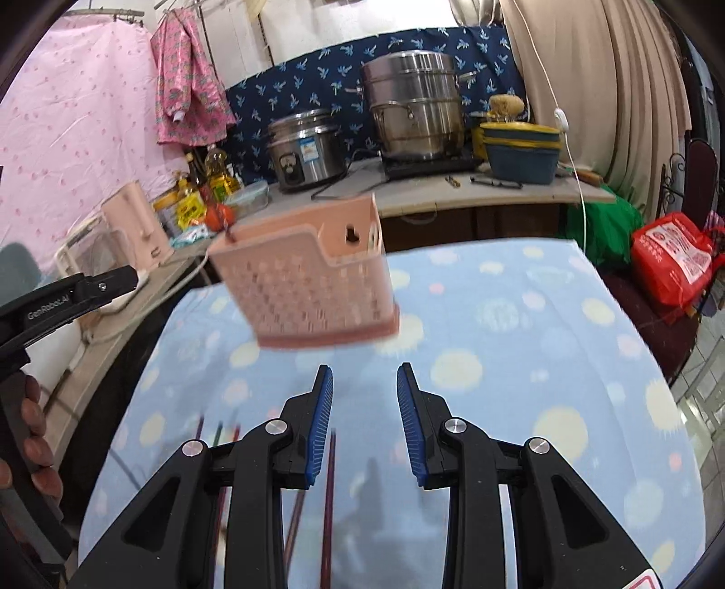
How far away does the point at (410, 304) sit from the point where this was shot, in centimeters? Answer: 35 cm
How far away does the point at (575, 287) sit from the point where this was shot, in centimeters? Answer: 29 cm
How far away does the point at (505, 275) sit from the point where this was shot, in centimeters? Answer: 35 cm
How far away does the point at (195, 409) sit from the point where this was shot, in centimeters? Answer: 28 cm
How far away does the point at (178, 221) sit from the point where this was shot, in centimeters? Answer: 76 cm
